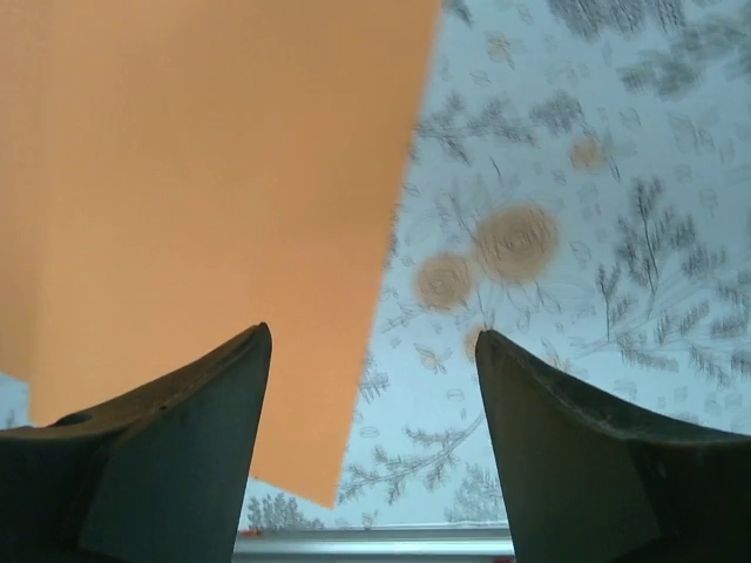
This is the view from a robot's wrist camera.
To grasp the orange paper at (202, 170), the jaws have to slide left.
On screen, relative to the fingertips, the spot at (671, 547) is lower.
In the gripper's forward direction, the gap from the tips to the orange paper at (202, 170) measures 0.14 metres.
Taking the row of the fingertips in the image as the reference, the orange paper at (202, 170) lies above it.
